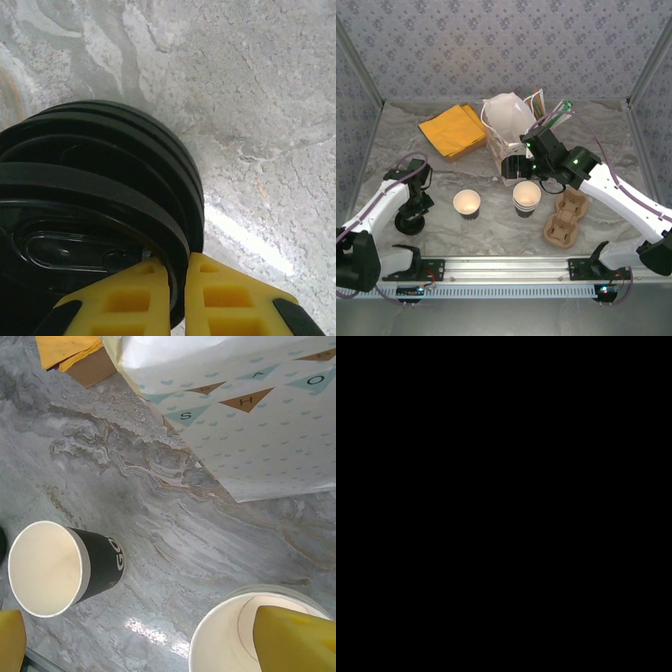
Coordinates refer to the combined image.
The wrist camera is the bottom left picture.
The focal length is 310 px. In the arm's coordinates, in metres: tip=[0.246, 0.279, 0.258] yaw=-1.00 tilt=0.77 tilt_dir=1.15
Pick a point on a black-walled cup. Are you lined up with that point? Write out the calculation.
Black-walled cup: pixel (60, 568)
Where the gripper would land if lowered vertically: (251, 579)
Offset right in the picture ≈ -0.200 m
Offset up in the picture ≈ 0.013 m
Picture right, in the arm's axes = (cos(yaw), sin(yaw)) = (cos(-1.00), sin(-1.00)) = (0.540, -0.841)
Picture up, in the arm's axes = (-sin(yaw), cos(yaw)) = (0.841, 0.540)
Move = offset right * picture right + offset up * picture up = -0.200 * (0.540, -0.841) + 0.013 * (0.841, 0.540) = (-0.097, 0.175) m
Target = tip + move = (0.246, 0.279) + (-0.097, 0.175) = (0.149, 0.454) m
Distance to move = sqrt((-0.097)^2 + 0.175^2) = 0.200 m
Lined up (within 0.02 m)? 0.200 >= 0.02, so no
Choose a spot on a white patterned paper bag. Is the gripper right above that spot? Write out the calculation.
White patterned paper bag: pixel (262, 403)
Where the gripper would land if lowered vertically: (251, 579)
Offset right in the picture ≈ 0.038 m
Offset up in the picture ≈ 0.074 m
Picture right, in the arm's axes = (cos(yaw), sin(yaw)) = (cos(-1.00), sin(-1.00)) = (0.540, -0.841)
Picture up, in the arm's axes = (-sin(yaw), cos(yaw)) = (0.841, 0.540)
Move = offset right * picture right + offset up * picture up = 0.038 * (0.540, -0.841) + 0.074 * (0.841, 0.540) = (0.083, 0.008) m
Target = tip + move = (0.246, 0.279) + (0.083, 0.008) = (0.329, 0.287) m
Distance to move = sqrt(0.083^2 + 0.008^2) = 0.083 m
Lined up (within 0.02 m)? 0.083 >= 0.02, so no
